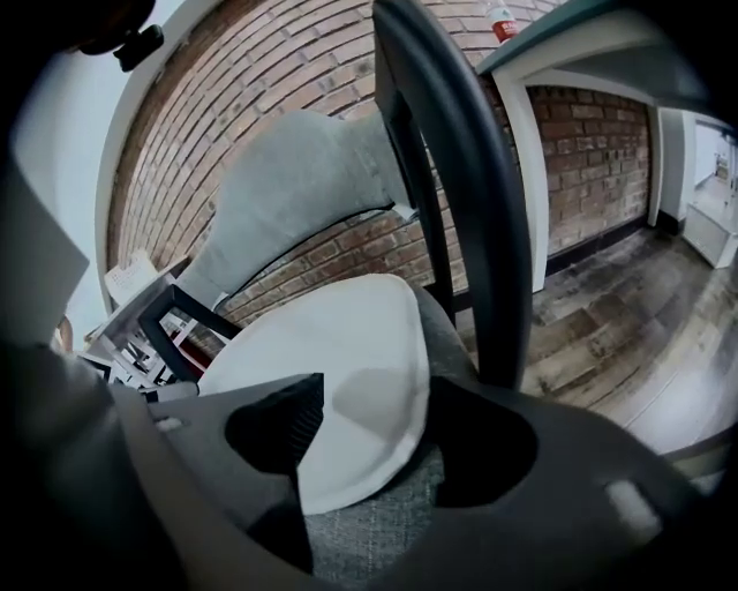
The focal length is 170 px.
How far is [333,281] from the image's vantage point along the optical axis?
607mm

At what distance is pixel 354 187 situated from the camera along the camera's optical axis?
0.24 m

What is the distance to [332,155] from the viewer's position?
224 mm

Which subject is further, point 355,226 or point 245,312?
point 245,312

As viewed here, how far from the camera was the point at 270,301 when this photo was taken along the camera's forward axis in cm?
68.1

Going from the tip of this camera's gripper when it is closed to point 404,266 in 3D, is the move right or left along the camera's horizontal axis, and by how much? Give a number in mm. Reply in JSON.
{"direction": "right", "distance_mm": 111}

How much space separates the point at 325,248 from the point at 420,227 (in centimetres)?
29.9

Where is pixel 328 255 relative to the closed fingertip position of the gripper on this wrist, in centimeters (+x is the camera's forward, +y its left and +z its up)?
(44.5, 13.9, 16.5)

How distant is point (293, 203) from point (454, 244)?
0.47 m

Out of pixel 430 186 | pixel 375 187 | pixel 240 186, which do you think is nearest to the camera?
pixel 430 186

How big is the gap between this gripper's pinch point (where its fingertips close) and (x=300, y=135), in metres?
0.37

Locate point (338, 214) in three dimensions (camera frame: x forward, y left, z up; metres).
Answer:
(0.300, 0.063, 0.139)

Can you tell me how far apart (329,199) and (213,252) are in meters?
0.28

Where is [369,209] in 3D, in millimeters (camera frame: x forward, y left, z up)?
(258, 5, 126)

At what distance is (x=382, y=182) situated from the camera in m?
0.19

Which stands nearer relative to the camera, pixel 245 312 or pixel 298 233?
pixel 298 233

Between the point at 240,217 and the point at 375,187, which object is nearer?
the point at 375,187

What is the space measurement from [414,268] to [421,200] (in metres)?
0.44

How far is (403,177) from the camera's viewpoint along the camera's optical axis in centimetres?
14.7

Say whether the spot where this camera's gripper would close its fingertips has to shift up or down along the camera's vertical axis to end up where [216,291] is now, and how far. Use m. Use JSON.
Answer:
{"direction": "up", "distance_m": 0.050}

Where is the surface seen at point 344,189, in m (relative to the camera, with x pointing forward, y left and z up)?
(0.256, 0.046, 0.161)

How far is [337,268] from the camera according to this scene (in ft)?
1.90

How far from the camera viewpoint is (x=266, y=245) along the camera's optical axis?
0.35 metres

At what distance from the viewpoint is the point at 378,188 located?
0.21m

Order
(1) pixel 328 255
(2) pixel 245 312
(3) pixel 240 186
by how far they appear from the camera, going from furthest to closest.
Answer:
(2) pixel 245 312, (1) pixel 328 255, (3) pixel 240 186

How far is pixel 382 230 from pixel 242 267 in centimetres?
38.1

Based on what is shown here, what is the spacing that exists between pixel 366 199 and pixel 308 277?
43.5 centimetres
